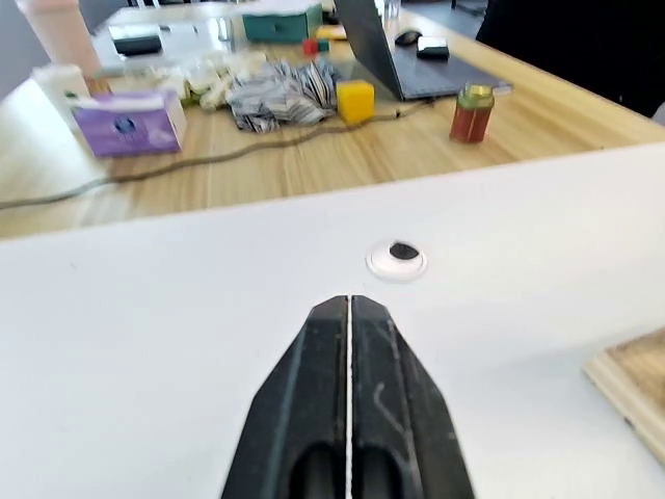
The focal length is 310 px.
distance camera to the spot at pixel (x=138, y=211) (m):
0.387
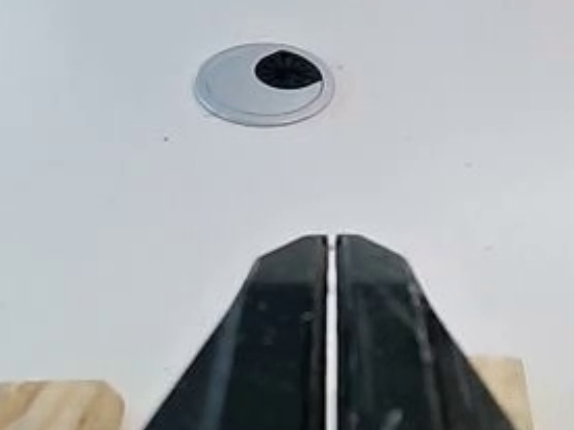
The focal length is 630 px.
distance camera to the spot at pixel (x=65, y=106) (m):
0.261
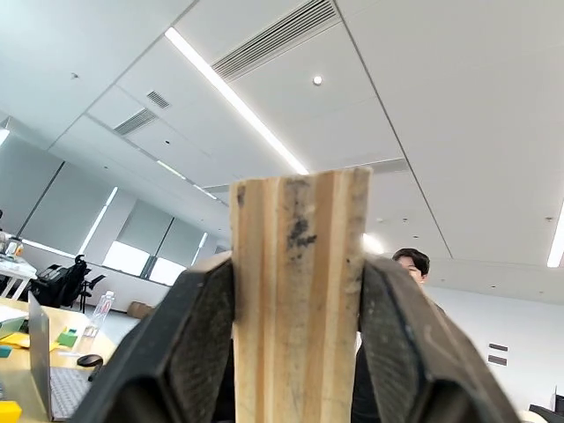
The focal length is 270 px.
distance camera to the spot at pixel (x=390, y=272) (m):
0.073
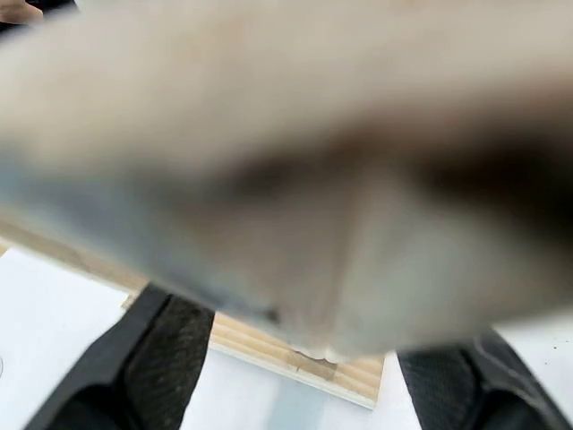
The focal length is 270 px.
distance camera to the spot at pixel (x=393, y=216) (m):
0.069
